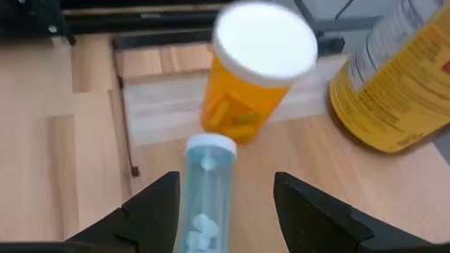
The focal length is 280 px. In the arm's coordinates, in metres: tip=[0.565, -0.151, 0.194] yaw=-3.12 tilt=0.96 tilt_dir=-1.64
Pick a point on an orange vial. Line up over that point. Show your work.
Orange vial: pixel (264, 39)
Where the gripper would land: (220, 206)
Gap right in the picture ~ 0.010 m
Gap up in the picture ~ 0.052 m
Picture right, in the arm's axes = (cos(yaw), sin(yaw)) = (cos(-3.12), sin(-3.12)) = (-1.000, -0.022)
Picture up, in the arm's axes = (-sin(yaw), cos(yaw)) = (0.022, -1.000)
Move = gap right * picture right + gap up * picture up = 0.010 * (-1.000, -0.022) + 0.052 * (0.022, -1.000) = (-0.009, -0.052) m
New position = tip + move = (0.565, -0.151) + (-0.009, -0.052) = (0.556, -0.203) m
Distance to move = sqrt((-0.009)**2 + (-0.052)**2) = 0.053 m
Already lined up (within 0.02 m)? 0.053 >= 0.02, so no
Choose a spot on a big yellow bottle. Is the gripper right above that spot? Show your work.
Big yellow bottle: pixel (408, 84)
Where the gripper would land: (220, 206)
Gap right in the picture ~ 0.085 m
Gap up in the picture ~ 0.049 m
Picture right, in the arm's axes = (cos(yaw), sin(yaw)) = (cos(-3.12), sin(-3.12)) = (-1.000, -0.022)
Picture up, in the arm's axes = (-sin(yaw), cos(yaw)) = (0.022, -1.000)
Move = gap right * picture right + gap up * picture up = 0.085 * (-1.000, -0.022) + 0.049 * (0.022, -1.000) = (-0.084, -0.051) m
New position = tip + move = (0.565, -0.151) + (-0.084, -0.051) = (0.481, -0.202) m
Distance to move = sqrt((-0.084)**2 + (-0.051)**2) = 0.098 m
Lined up (within 0.02 m)? 0.098 >= 0.02, so no
